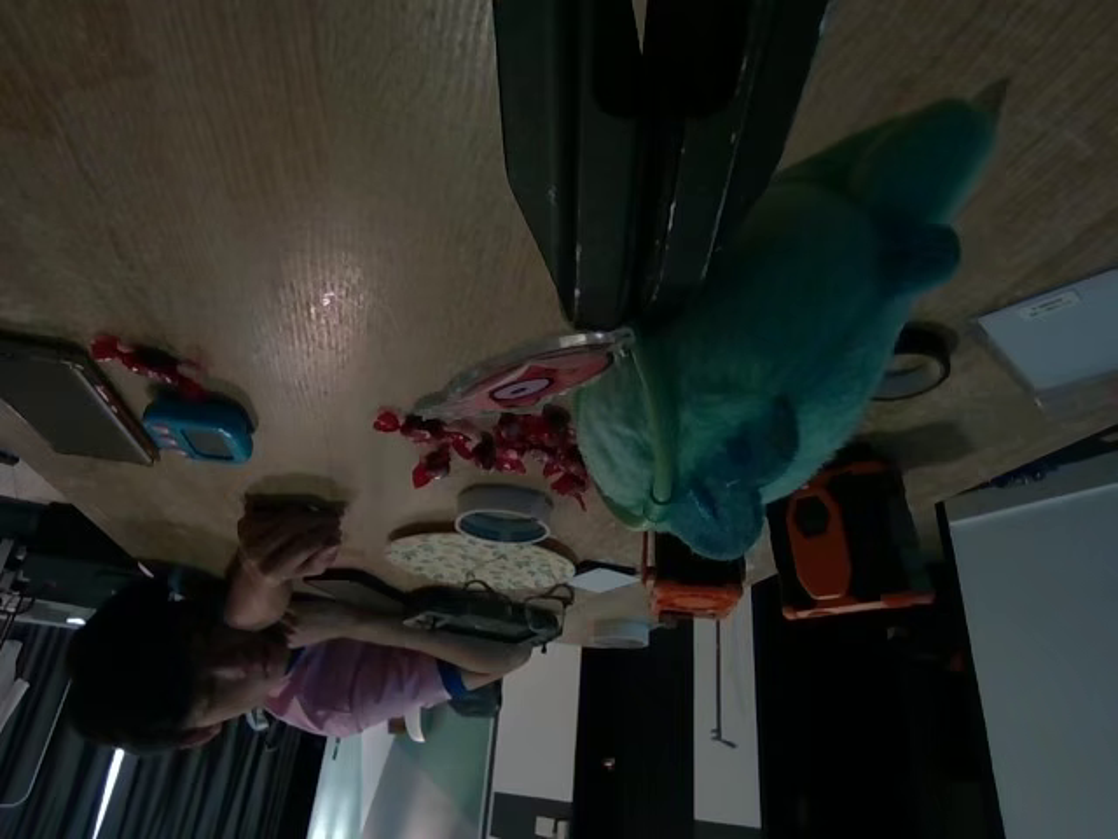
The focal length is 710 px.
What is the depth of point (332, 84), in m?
0.227
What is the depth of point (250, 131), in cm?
24.6
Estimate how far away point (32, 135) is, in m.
0.255
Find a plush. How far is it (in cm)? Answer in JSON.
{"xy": [727, 402], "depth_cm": 9.3}
